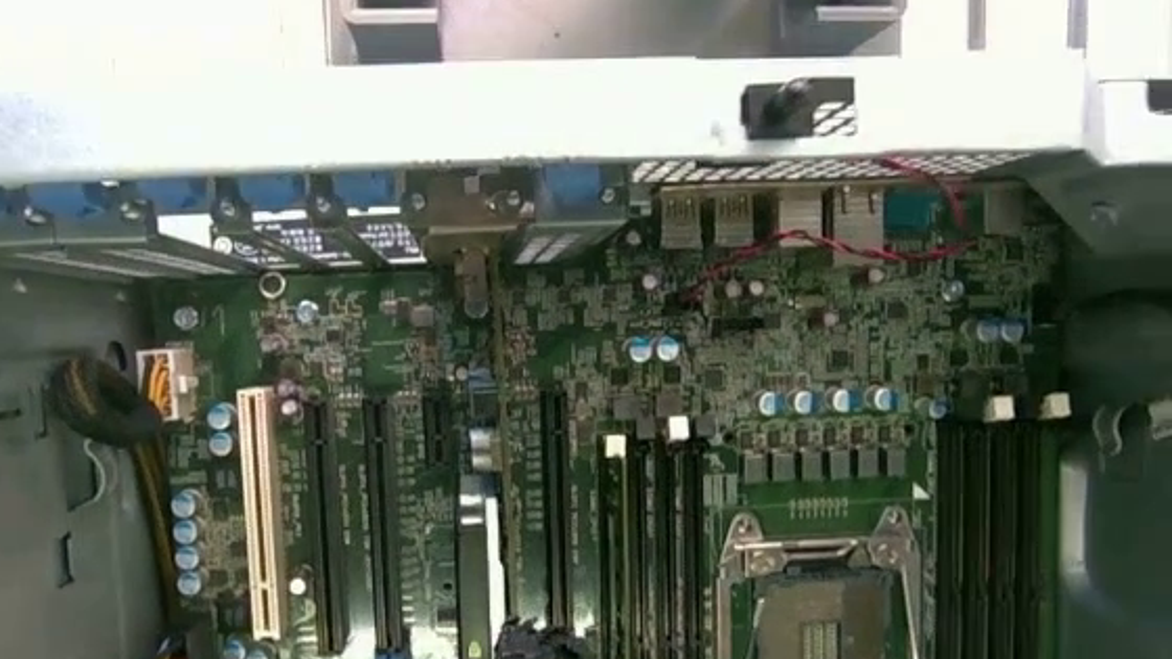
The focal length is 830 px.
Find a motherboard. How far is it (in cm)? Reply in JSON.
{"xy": [727, 455], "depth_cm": 29.5}
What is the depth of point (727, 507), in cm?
29.6
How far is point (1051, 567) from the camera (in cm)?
30.2
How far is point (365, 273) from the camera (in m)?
0.285
